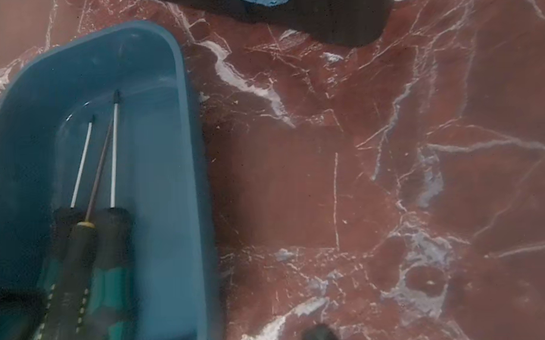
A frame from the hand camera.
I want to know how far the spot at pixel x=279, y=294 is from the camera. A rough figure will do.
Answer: 11 inches from the camera.
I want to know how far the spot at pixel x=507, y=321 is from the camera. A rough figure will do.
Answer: 10 inches from the camera.
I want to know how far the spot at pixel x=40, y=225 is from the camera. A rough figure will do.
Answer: 12 inches from the camera.
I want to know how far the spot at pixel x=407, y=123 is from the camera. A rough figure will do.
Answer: 11 inches from the camera.
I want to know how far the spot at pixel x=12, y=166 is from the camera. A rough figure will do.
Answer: 11 inches from the camera.
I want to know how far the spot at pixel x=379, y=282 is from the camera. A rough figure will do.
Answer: 10 inches from the camera.
